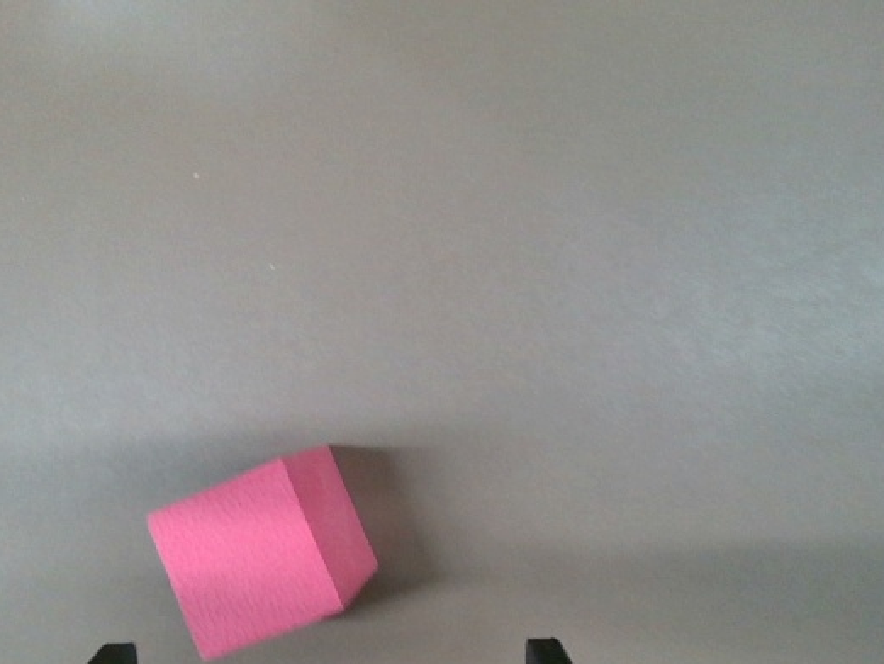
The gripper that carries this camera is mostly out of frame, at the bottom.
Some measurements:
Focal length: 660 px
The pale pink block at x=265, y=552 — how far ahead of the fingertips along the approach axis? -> Around 7.7 centimeters.
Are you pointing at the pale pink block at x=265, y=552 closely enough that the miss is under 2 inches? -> Yes.
